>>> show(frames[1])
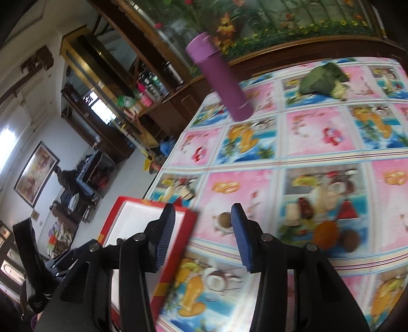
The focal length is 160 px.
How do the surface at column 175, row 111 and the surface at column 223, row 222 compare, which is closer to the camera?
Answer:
the surface at column 223, row 222
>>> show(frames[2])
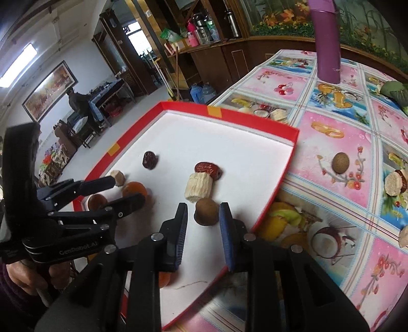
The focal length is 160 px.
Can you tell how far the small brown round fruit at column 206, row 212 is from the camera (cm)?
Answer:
about 13.4 centimeters
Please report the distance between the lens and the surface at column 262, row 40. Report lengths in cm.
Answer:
about 86.6 centimeters
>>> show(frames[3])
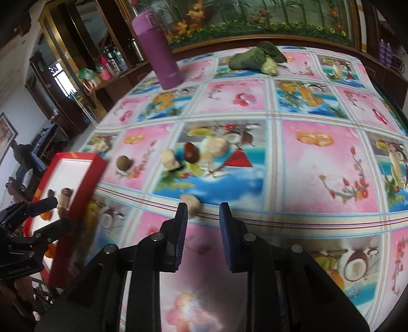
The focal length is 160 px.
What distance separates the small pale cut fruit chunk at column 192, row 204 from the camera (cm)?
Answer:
about 14.3 centimeters
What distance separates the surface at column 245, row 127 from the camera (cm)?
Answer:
about 20.0 centimeters
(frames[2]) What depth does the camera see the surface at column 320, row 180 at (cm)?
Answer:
about 13.4 centimeters
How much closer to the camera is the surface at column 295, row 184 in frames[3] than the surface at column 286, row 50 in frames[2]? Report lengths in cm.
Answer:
24.1 centimeters
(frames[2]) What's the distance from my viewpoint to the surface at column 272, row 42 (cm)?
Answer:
about 83.2 centimeters
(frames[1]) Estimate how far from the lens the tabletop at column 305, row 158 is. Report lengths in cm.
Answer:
about 20.2 centimeters
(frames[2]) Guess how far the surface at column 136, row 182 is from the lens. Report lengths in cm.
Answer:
about 17.6 centimeters
